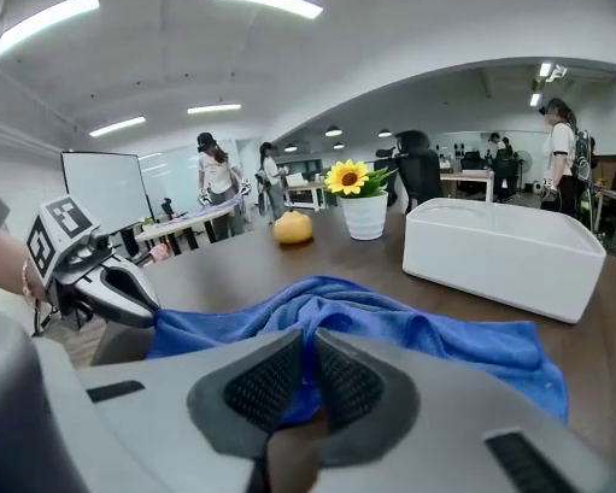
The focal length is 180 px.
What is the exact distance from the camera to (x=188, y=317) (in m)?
0.180

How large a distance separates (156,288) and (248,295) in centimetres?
24.2

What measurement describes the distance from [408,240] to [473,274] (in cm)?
9.7

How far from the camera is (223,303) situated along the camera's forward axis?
0.856 feet

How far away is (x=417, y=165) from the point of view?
3.587ft

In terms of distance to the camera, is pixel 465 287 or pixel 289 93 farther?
pixel 289 93

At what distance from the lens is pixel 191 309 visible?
0.826 ft

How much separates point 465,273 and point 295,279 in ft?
0.803

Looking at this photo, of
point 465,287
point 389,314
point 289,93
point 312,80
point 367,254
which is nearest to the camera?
point 389,314

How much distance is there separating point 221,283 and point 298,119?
175.25 inches

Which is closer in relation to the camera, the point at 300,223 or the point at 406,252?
the point at 406,252

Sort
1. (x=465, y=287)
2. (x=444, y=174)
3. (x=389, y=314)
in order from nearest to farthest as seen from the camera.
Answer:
(x=389, y=314)
(x=465, y=287)
(x=444, y=174)

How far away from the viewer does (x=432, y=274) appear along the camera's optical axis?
219 millimetres

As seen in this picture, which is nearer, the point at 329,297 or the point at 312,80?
the point at 329,297

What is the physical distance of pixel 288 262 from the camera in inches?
14.23

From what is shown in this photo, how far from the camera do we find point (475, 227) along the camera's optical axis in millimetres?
167

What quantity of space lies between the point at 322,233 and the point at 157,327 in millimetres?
415

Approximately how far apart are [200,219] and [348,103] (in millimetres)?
3076

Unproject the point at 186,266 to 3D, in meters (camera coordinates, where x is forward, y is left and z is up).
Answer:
(0.416, 0.311, -0.054)

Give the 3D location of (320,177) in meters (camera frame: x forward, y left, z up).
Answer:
(3.352, -0.229, 1.320)

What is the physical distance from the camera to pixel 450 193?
8.316 ft

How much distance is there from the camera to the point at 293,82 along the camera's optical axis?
314.3 centimetres

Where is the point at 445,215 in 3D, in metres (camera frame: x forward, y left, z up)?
(0.220, -0.196, 0.044)
